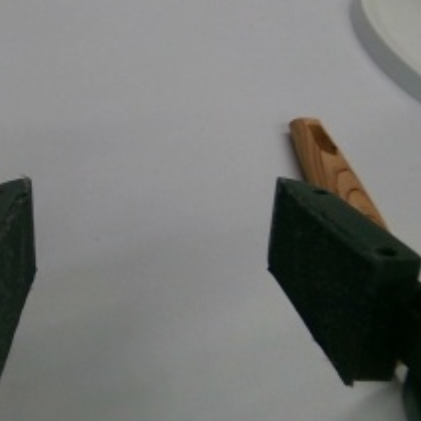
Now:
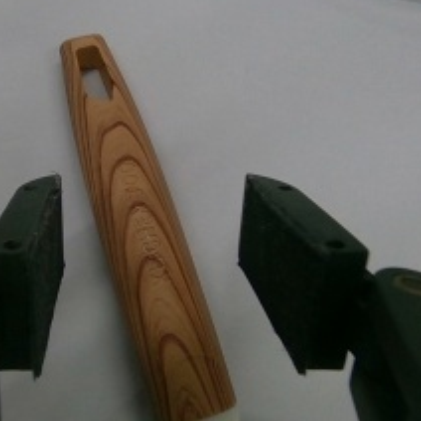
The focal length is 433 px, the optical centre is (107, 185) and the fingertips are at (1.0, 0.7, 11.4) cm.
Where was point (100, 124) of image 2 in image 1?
[332, 166]
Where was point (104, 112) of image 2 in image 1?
[334, 161]
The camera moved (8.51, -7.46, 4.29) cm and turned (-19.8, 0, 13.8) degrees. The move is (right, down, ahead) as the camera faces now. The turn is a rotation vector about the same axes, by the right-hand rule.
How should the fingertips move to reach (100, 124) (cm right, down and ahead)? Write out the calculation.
In image 1: (332, 166)
Lens distortion: small
Corrected for the turn = (332, 166) rotated by (19.8, 0, -13.8) degrees = (324, -53)
Parallax in x = 324 − 100 = 224 px
Pixels from centre = 324 − 107 = 217 px
Depth = (focal length × move right − pixels from centre × move ahead) ÷ parallax = (433 × 8.51 − 217 × 4.29) ÷ 224 = (3684.83 − 930.93) ÷ 224 = 2753.9 ÷ 224 = 12.3 cm
Right of the camera = (x − centre x) × depth ÷ focal length = (100 − 107) × 12.3 ÷ 433 = -0.2 cm
Down from the camera = (y − centre y) × depth ÷ focal length = (124 − 185) × 12.3 ÷ 433 = -1.7 cm
From the fingertips = (right, down, depth) − fingertips = (-0.2, -1.7, 12.3) − (1.0, 0.7, 11.4) = (-1.2, -2.4, 0.9) cm
Between the fingers? no
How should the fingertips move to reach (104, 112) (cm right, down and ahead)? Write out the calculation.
In image 1: (334, 161)
Lens distortion: small
Corrected for the turn = (334, 161) rotated by (19.8, 0, -13.8) degrees = (326, -59)
Parallax in x = 326 − 104 = 222 px
Pixels from centre = 326 − 107 = 219 px
Depth = (focal length × move right − pixels from centre × move ahead) ÷ parallax = (433 × 8.51 − 219 × 4.29) ÷ 222 = (3684.83 − 939.51) ÷ 222 = 2745.32 ÷ 222 = 12.4 cm
Right of the camera = (x − centre x) × depth ÷ focal length = (104 − 107) × 12.4 ÷ 433 = -0.1 cm
Down from the camera = (y − centre y) × depth ÷ focal length = (112 − 185) × 12.4 ÷ 433 = -2.1 cm
From the fingertips = (right, down, depth) − fingertips = (-0.1, -2.1, 12.4) − (1.0, 0.7, 11.4) = (-1.1, -2.8, 1.0) cm
Between the fingers? no
